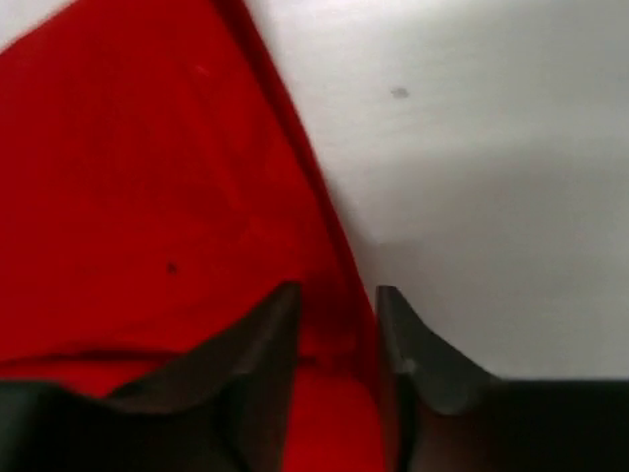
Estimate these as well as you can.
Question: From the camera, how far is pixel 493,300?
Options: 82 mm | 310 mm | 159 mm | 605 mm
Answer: 159 mm

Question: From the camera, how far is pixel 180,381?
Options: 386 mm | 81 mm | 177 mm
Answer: 81 mm

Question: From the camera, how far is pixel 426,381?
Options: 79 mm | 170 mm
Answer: 79 mm

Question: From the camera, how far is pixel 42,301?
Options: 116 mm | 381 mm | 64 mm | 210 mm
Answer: 210 mm

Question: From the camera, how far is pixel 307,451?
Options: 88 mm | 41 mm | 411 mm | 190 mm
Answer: 190 mm

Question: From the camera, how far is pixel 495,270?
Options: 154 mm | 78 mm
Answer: 154 mm

